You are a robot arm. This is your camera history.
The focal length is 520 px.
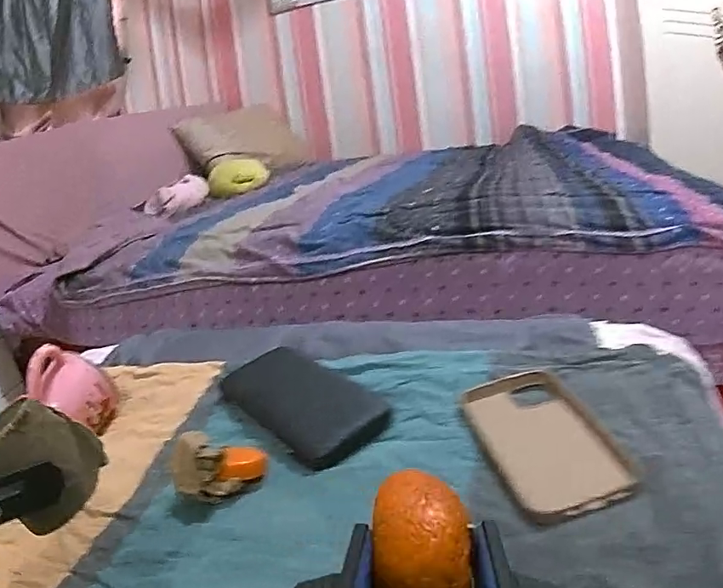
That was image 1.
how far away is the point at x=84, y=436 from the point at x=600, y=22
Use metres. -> 2.89
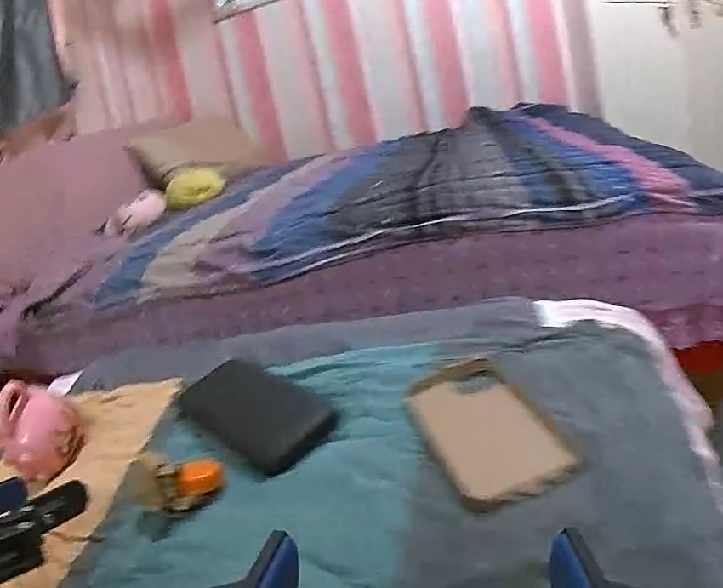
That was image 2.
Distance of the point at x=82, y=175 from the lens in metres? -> 2.12
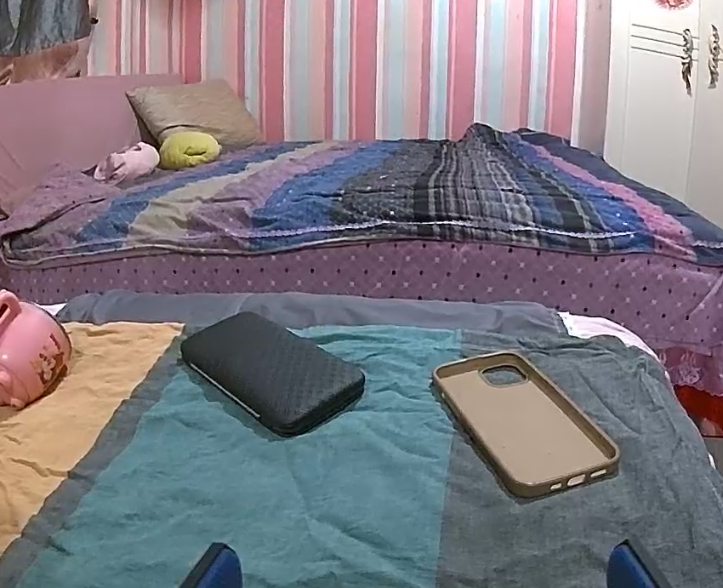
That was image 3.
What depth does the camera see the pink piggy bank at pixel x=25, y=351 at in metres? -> 0.37
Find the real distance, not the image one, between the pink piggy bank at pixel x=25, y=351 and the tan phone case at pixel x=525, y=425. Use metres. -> 0.39
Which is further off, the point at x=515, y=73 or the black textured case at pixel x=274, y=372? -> point at x=515, y=73
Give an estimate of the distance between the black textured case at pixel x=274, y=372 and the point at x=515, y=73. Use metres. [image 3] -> 2.63
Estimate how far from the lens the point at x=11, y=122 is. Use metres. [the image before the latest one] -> 1.72
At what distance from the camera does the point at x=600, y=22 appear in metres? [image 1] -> 2.28
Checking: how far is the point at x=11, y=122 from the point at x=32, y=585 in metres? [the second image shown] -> 2.09
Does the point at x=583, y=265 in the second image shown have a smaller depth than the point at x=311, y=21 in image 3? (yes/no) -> yes
